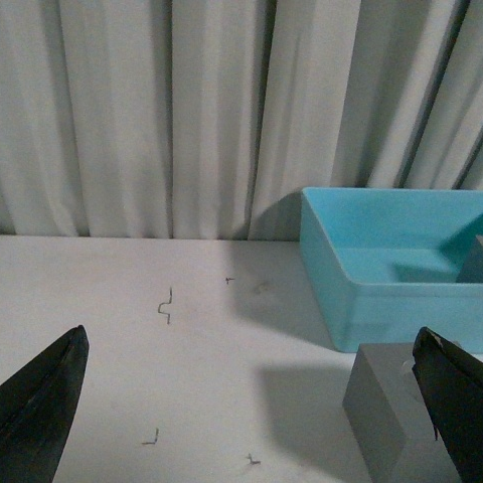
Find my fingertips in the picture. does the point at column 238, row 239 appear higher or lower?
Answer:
higher
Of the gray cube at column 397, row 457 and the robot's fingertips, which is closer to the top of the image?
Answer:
the robot's fingertips
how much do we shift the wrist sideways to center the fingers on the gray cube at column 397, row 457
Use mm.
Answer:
129 mm right
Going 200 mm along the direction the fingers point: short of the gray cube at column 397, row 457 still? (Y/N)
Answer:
N
